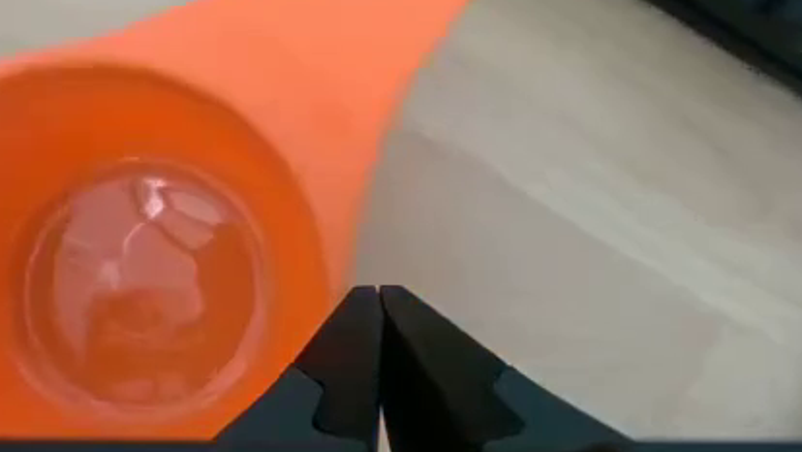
The orange cup lies to the gripper's left.
The camera's distance to the orange cup comes out to 14.3 cm.
